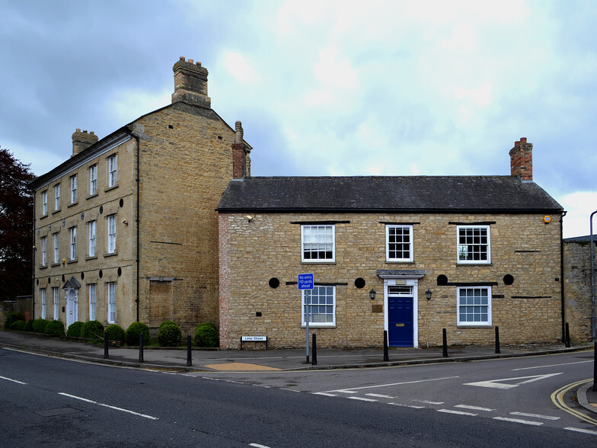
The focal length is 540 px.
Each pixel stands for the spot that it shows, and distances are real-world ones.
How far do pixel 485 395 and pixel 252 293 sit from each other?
42.2 ft

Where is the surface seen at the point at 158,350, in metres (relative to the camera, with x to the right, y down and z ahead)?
(-5.89, 5.28, 22.91)

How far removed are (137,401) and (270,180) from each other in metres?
15.7

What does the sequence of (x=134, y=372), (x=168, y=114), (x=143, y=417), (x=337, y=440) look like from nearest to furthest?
(x=337, y=440), (x=143, y=417), (x=134, y=372), (x=168, y=114)

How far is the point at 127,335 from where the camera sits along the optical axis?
24.8 meters

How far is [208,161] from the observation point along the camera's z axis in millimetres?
29383

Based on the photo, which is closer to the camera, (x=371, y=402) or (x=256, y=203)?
(x=371, y=402)

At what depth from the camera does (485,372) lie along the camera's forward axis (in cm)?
1503

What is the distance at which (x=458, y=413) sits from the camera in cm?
953

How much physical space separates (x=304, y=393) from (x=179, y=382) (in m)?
3.67

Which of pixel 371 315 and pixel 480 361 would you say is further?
pixel 371 315

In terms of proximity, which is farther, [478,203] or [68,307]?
[68,307]

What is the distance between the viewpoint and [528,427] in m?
8.38

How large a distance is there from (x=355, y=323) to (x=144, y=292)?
409 inches

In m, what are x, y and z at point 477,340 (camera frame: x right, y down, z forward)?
(7.47, 4.86, 22.68)

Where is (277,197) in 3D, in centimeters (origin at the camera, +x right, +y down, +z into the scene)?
(-92, -116, 2408)

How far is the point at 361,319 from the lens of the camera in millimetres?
22684

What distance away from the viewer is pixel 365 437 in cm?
779

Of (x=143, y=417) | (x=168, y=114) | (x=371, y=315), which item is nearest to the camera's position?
(x=143, y=417)

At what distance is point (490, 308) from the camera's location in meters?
22.8

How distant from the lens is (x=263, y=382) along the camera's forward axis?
14077 mm

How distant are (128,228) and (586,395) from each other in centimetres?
2129

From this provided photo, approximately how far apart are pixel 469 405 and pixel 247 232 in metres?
14.4
